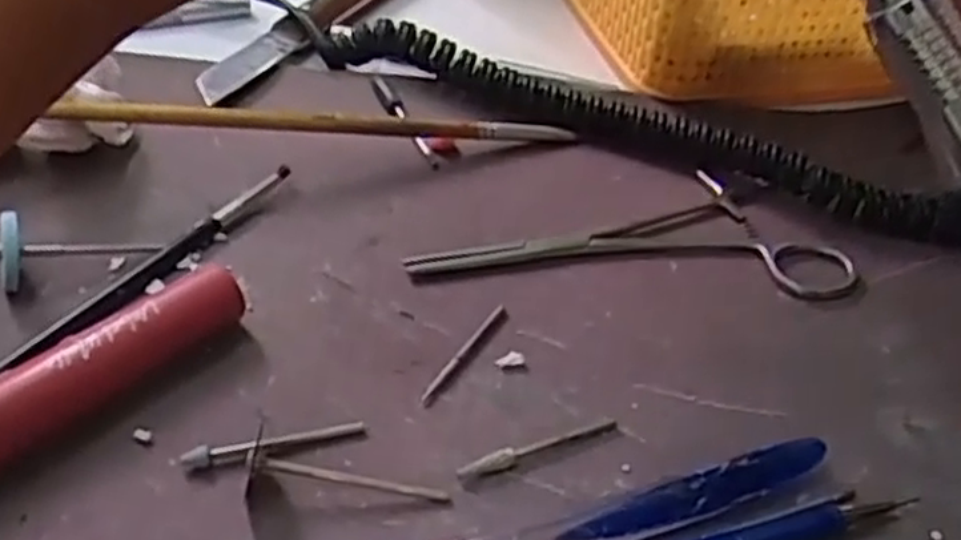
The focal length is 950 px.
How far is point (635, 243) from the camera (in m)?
0.302
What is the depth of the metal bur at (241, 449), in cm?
22.9
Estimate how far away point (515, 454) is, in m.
0.233
